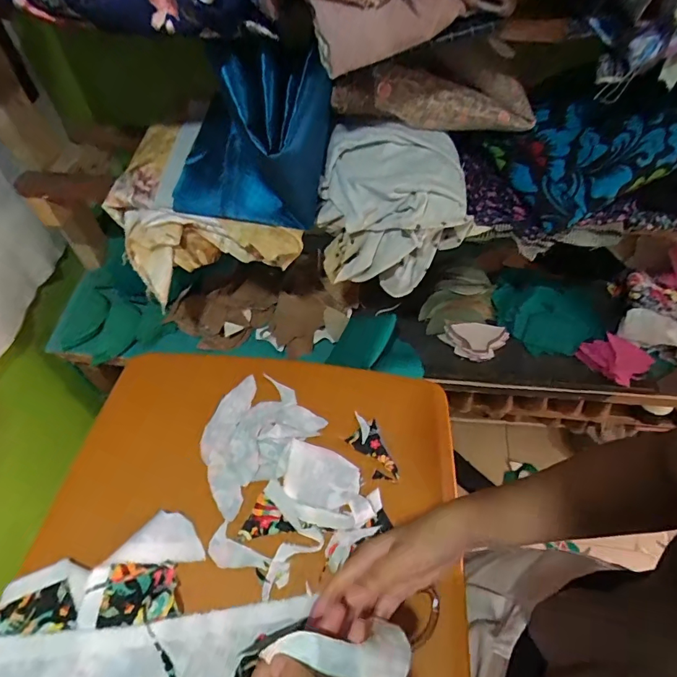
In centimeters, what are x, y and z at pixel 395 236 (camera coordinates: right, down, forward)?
(7.1, -12.7, 56.1)

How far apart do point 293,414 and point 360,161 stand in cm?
33.4

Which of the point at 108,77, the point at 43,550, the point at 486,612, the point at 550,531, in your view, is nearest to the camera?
the point at 550,531

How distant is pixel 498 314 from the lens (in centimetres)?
79.1

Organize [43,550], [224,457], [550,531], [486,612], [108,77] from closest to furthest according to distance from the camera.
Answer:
[550,531]
[486,612]
[224,457]
[108,77]
[43,550]

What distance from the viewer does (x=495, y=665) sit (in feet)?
1.31

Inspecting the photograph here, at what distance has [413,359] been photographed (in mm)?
756

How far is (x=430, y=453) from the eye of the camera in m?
0.57

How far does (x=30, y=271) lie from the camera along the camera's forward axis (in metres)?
0.78

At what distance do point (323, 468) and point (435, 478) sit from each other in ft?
0.46

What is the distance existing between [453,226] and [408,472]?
31.1 cm

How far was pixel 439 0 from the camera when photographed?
410mm

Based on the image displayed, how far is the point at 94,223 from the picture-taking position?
31.75 inches

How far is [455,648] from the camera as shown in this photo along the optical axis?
453mm

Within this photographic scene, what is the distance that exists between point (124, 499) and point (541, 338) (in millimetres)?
823

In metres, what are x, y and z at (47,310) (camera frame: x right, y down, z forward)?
(-0.564, -0.053, 0.873)

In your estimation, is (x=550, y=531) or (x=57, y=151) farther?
(x=57, y=151)

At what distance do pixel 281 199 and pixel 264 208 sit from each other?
0.077ft

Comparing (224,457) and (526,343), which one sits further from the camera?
(526,343)

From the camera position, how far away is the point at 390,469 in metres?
0.56

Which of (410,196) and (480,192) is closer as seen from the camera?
(410,196)

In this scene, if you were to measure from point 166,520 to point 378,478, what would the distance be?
253 millimetres

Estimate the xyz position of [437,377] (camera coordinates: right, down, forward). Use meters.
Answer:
(0.165, 0.064, 0.748)
